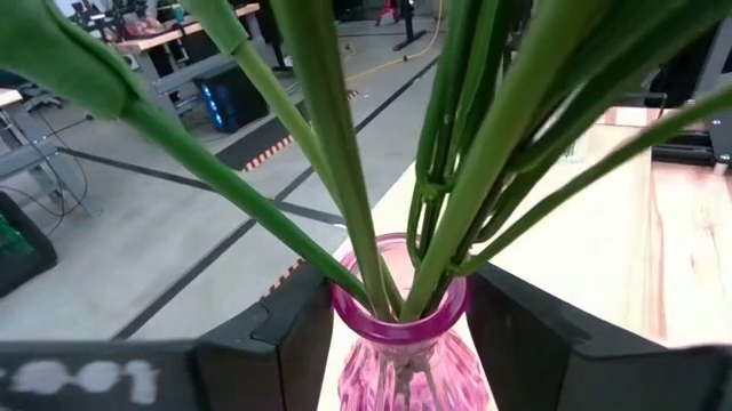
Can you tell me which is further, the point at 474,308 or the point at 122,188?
the point at 122,188

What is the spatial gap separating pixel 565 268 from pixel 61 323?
85.45 inches

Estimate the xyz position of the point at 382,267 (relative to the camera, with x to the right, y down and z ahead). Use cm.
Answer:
(0.3, 1.4, 9.1)

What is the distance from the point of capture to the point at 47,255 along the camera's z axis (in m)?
2.081

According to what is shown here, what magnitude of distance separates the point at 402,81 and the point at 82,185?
2.725 meters

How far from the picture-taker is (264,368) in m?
0.051

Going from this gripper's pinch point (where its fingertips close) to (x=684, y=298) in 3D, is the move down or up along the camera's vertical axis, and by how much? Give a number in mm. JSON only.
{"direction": "down", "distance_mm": 70}

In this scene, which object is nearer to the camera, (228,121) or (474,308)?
(474,308)

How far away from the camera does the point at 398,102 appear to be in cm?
314.4

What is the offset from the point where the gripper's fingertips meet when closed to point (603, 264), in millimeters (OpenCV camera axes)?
(256, 44, 306)

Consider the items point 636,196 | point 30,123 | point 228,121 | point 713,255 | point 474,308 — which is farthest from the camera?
point 228,121

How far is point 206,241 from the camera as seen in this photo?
2.062m

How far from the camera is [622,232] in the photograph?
1.469 feet

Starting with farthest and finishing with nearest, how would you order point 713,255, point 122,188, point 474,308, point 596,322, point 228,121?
point 228,121, point 122,188, point 713,255, point 474,308, point 596,322

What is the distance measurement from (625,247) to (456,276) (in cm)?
43.9

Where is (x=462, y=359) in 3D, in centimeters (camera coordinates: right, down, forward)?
(3.0, 4.8, 11.8)

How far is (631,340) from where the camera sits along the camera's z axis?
60 mm

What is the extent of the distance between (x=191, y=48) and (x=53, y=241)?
1.851 meters

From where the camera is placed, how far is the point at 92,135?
152.44 inches

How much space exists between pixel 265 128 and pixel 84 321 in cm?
191.1

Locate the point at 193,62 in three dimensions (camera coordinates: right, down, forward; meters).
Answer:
(-1.518, -1.280, 3.198)

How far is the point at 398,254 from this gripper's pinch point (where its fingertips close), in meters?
0.006

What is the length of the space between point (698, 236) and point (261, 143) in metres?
2.823

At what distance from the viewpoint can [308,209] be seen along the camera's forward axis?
2.142 meters

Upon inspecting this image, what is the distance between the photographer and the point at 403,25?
4.959 metres

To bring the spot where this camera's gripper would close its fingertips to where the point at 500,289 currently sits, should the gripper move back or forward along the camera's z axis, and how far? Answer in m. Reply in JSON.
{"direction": "back", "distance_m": 0.028}

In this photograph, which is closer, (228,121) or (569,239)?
(569,239)
